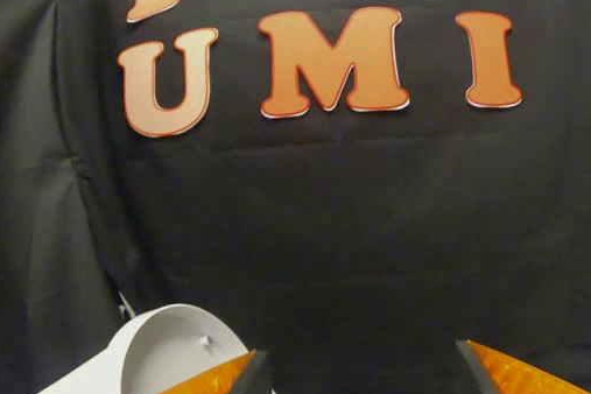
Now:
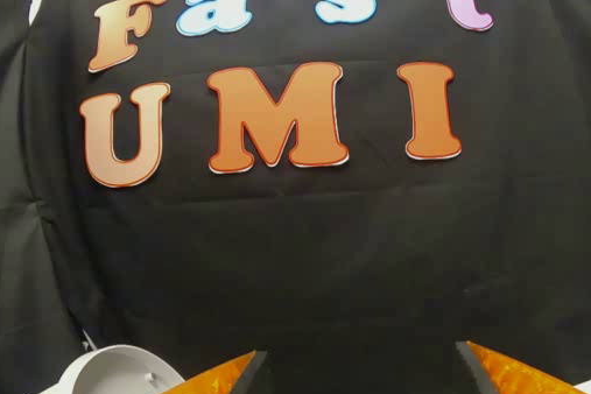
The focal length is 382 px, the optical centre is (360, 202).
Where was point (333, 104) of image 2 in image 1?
[393, 48]
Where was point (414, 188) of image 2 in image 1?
[474, 136]
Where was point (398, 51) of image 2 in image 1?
[455, 0]
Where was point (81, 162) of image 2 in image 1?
[119, 114]
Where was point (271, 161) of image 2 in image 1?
[327, 104]
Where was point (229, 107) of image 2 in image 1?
[282, 51]
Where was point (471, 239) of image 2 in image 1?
[531, 193]
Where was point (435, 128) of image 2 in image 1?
[495, 77]
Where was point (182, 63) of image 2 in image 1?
[229, 9]
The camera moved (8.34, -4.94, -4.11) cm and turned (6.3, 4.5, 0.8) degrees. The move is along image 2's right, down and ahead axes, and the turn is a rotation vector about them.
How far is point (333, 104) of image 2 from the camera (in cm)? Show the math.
Same point in image 1: (393, 48)
Lens distortion: too large to triangulate
Depth by eye: about 109.3 cm
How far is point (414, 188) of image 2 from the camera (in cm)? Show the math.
Same point in image 1: (474, 136)
Lens distortion: too large to triangulate
Depth by eye: about 111.1 cm
